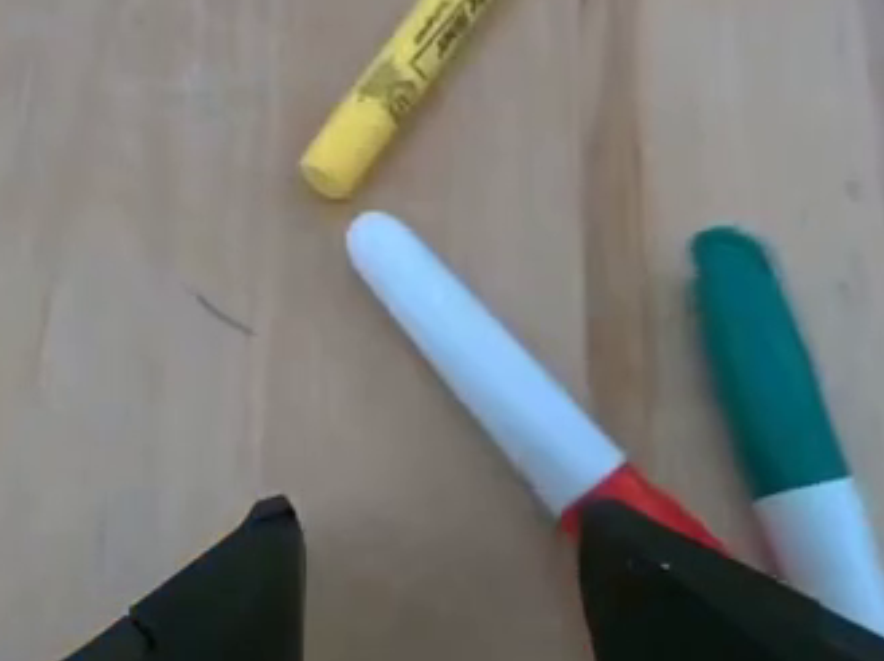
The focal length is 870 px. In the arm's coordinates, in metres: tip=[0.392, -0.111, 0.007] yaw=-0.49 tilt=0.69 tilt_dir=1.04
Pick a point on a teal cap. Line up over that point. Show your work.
Teal cap: at (756, 347)
Where the gripper would land: (425, 544)
Gap right in the image ≈ 0.045 m
Gap up in the image ≈ 0.025 m
Image right, in the arm's axes = (cos(yaw), sin(yaw)) = (cos(-0.49), sin(-0.49)) = (0.882, -0.471)
Image up, in the arm's axes = (-sin(yaw), cos(yaw)) = (0.471, 0.882)
Move = gap right × image right + gap up × image up = 0.045 × (0.882, -0.471) + 0.025 × (0.471, 0.882) = (0.051, 0.001) m
Goal = tip + move = (0.392, -0.111) + (0.051, 0.001) = (0.443, -0.110) m
Length of the move = √(0.051² + 0.001²) = 0.051 m
Already lined up (within 0.02 m)? 0.051 ≥ 0.02, so no
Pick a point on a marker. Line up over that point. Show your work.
Marker: at (810, 506)
Where the gripper would land: (425, 544)
Gap right in the image ≈ 0.050 m
Gap up in the image ≈ 0.004 m
Image right, in the arm's axes = (cos(yaw), sin(yaw)) = (cos(-0.49), sin(-0.49)) = (0.882, -0.471)
Image up, in the arm's axes = (-sin(yaw), cos(yaw)) = (0.471, 0.882)
Move = gap right × image right + gap up × image up = 0.050 × (0.882, -0.471) + 0.004 × (0.471, 0.882) = (0.046, -0.020) m
Goal = tip + move = (0.392, -0.111) + (0.046, -0.020) = (0.438, -0.131) m
Length of the move = √(0.046² + (-0.020)²) = 0.050 m
Already lined up (within 0.02 m)? 0.050 ≥ 0.02, so no
